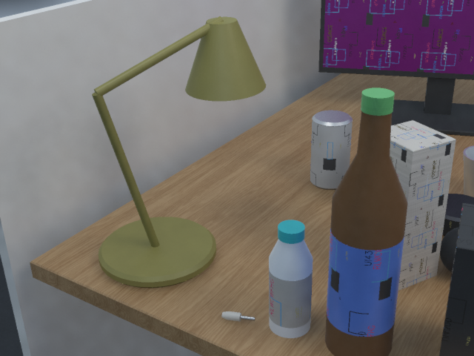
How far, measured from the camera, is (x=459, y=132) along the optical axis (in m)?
1.256

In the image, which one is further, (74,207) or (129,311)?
(74,207)

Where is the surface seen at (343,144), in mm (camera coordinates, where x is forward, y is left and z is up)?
(1026, -174, 54)

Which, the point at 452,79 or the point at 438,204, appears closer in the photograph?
the point at 438,204

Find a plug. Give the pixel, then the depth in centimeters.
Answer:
(235, 316), 75.8 centimeters

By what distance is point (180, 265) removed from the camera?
84.0cm

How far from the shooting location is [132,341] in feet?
3.932

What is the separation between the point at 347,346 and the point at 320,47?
79.8cm

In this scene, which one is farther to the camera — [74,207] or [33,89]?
[74,207]

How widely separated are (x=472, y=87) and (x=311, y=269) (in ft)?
3.310

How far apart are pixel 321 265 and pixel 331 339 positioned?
0.566 ft

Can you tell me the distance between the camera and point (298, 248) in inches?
27.21

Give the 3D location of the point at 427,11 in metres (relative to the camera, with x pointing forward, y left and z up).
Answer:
(1.247, -0.380, 0.331)

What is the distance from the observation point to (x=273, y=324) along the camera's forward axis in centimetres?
73.7

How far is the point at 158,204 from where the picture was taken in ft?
3.388

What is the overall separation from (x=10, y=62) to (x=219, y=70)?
0.912ft

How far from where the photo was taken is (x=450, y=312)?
624 mm

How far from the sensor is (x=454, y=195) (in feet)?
3.158

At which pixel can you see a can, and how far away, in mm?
(330, 148), 1025 mm
